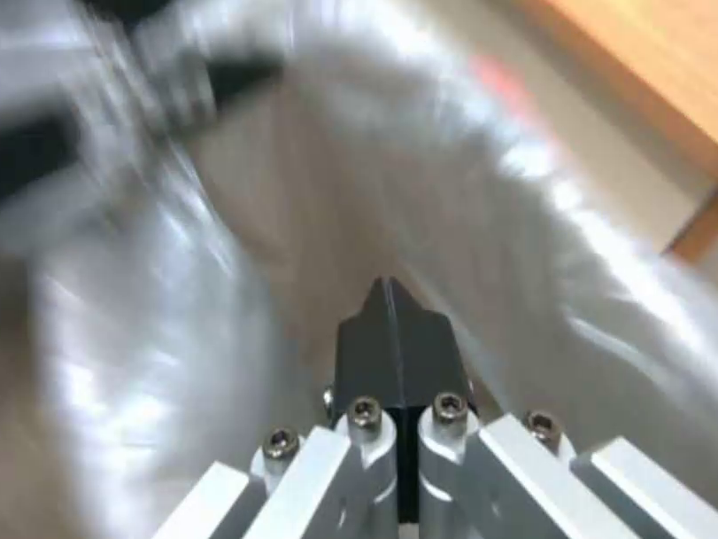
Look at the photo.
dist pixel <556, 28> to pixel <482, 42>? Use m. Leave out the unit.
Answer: 0.072
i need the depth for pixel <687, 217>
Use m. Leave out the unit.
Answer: 0.243
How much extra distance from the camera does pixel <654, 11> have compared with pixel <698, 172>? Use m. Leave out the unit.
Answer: 0.039
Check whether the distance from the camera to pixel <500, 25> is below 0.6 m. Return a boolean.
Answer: true
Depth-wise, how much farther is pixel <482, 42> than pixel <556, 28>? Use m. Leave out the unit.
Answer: 0.065
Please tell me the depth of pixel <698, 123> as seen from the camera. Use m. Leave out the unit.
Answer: 0.209
